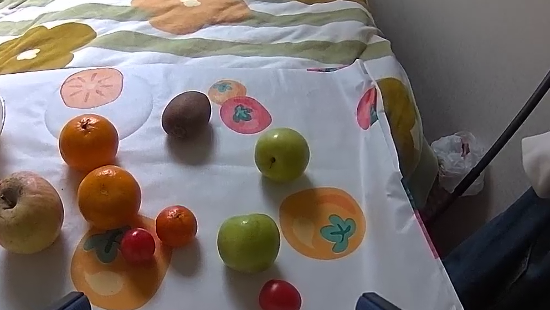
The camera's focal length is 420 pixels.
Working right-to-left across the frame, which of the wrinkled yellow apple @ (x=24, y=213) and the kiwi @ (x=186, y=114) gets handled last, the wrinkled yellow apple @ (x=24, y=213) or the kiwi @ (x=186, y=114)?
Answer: The wrinkled yellow apple
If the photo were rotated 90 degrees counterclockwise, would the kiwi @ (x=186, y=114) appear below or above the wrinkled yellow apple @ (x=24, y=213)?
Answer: Above
